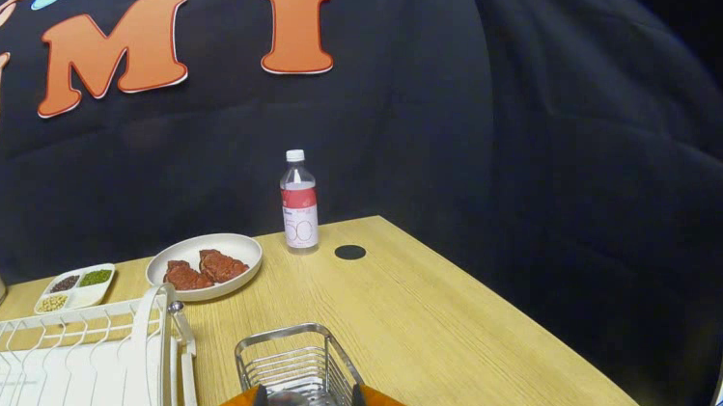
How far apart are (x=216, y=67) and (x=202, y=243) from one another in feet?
1.36

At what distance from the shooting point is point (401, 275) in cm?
44.7

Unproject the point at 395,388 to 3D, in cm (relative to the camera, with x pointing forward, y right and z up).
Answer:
(23.1, 3.7, -18.2)

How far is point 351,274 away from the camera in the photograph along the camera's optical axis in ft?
1.49

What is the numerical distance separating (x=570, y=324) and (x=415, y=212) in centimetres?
55.2

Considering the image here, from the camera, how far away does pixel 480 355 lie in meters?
0.27

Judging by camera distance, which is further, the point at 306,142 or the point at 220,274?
the point at 306,142

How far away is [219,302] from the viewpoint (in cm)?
37.3

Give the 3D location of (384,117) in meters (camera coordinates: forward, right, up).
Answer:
(0.731, 0.060, 0.236)

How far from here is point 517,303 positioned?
31.83 inches

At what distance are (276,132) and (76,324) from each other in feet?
1.82

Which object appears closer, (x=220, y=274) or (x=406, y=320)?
(x=406, y=320)

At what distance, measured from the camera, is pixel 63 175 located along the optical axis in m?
0.45

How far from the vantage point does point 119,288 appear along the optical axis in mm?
391

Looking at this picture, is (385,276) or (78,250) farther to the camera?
(78,250)

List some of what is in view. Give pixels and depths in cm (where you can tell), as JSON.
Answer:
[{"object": "wire basket", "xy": [298, 365]}, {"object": "sectioned tray", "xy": [75, 287], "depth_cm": 34.5}, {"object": "bottle", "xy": [299, 203], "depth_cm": 49.5}, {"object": "bench", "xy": [452, 337], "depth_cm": 30.0}, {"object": "white dish rack", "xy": [56, 381], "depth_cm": 16.1}]

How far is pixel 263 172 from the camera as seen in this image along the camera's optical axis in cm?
64.9

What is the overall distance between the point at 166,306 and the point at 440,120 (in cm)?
72.9
